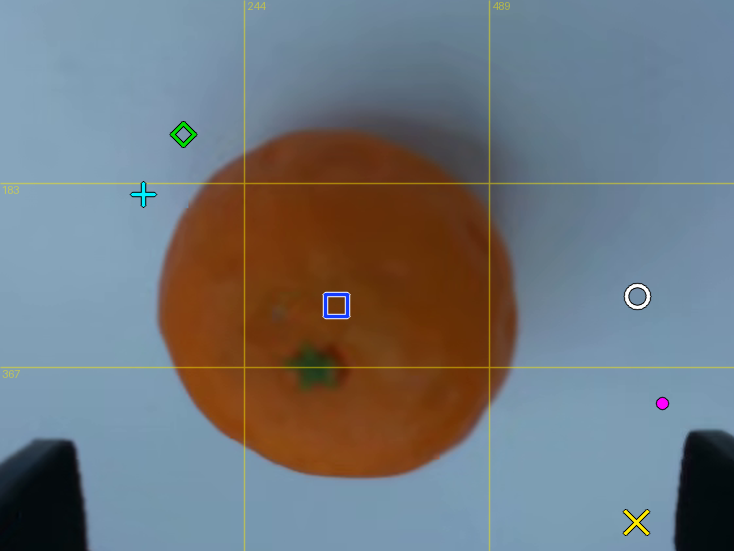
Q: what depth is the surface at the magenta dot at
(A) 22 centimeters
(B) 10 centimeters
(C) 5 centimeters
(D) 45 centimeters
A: (A)
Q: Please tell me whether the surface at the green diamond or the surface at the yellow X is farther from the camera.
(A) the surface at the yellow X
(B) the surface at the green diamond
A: (A)
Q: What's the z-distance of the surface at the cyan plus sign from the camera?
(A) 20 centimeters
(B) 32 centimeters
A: (A)
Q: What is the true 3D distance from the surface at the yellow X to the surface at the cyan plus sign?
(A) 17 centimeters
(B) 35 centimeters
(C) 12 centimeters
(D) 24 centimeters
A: (A)
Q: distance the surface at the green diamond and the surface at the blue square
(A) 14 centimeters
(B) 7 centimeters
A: (B)
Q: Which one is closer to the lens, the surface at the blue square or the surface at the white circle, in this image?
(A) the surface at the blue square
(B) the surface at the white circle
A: (A)
